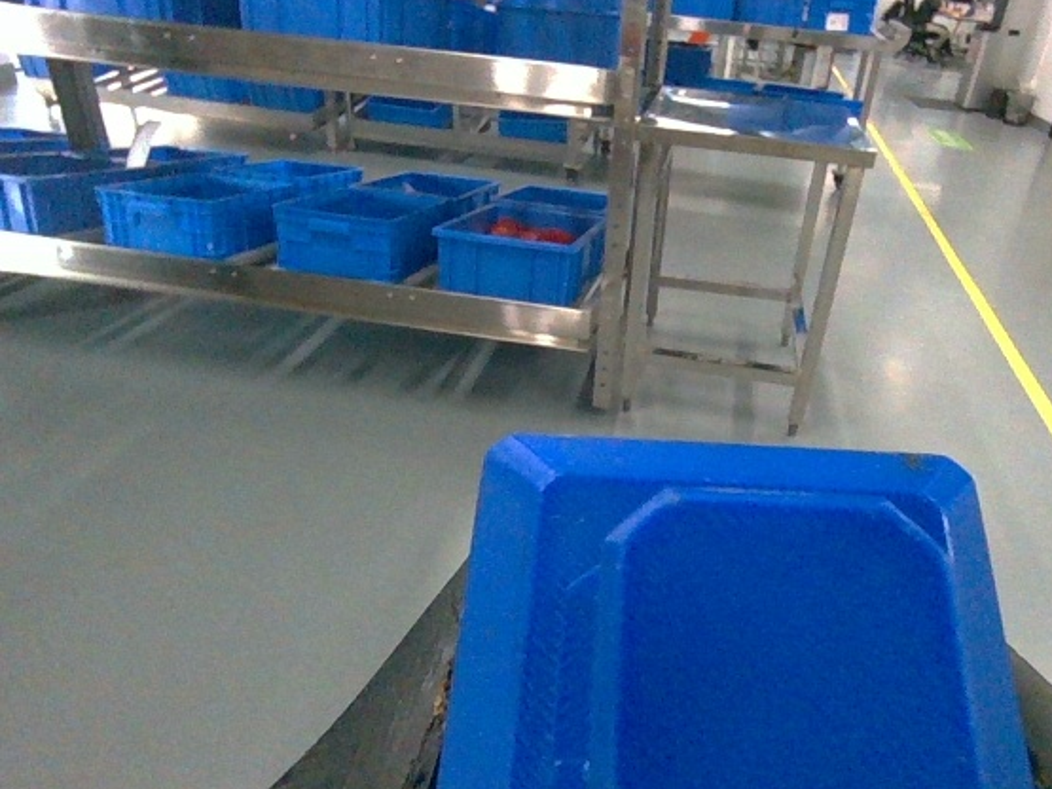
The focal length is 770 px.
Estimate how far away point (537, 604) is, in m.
0.064
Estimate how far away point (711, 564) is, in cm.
6.5
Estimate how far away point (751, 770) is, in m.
0.063
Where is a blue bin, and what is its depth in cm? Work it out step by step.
Position in the image: (764, 621)
Edge pixels: (461, 635), (1003, 635)
Span in the image = 1003 - 461 = 542 px
Real span ≈ 4.8 cm
Distance = focal length × real span / span in the image = 770 × 4.8 / 542 = 6.8 cm
